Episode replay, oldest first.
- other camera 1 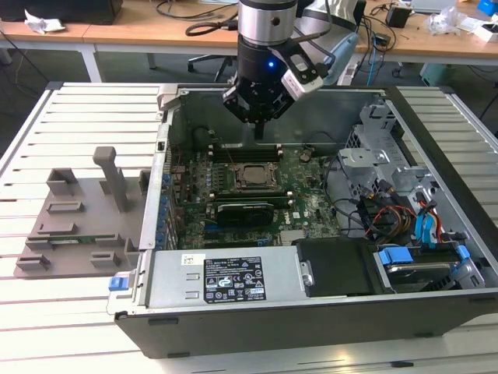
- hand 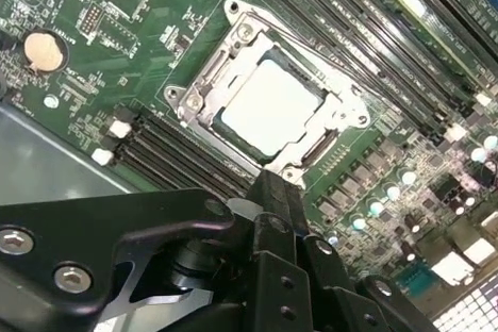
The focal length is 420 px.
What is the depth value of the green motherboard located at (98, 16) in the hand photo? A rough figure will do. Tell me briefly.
Roughly 0.22 metres.
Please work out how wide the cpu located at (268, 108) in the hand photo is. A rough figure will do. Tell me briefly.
0.04 metres
